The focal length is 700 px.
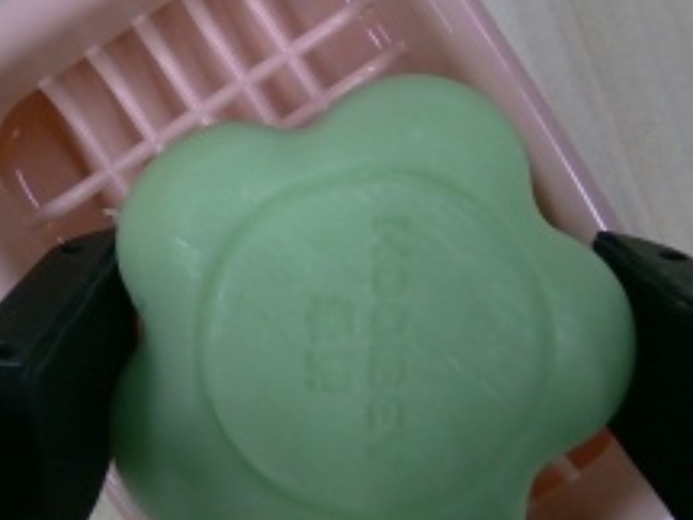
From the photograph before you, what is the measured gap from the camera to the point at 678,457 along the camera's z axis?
82mm

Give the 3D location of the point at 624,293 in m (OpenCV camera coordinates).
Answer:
(0.032, 0.004, 0.083)

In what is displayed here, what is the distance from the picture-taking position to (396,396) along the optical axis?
0.071m

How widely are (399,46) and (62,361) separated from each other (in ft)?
0.225

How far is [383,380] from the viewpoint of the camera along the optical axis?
0.232 feet

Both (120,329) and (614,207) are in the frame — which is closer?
(120,329)

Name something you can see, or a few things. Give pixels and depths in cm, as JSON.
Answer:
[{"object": "green flower-shaped soap", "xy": [373, 341], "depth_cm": 7.0}]

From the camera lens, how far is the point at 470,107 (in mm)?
77

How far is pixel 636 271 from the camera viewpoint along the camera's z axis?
0.088 meters

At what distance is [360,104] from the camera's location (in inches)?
2.99

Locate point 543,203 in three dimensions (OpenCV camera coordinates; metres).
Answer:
(0.024, -0.007, 0.089)

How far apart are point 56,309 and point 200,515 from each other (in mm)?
27

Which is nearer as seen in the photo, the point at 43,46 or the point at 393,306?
the point at 393,306

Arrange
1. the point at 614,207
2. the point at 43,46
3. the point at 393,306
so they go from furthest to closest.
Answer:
the point at 614,207
the point at 43,46
the point at 393,306

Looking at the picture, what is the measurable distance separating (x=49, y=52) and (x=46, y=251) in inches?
1.16

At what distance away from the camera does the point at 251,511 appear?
0.074m

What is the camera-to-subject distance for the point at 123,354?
0.280 ft

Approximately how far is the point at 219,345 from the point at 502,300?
0.029 m
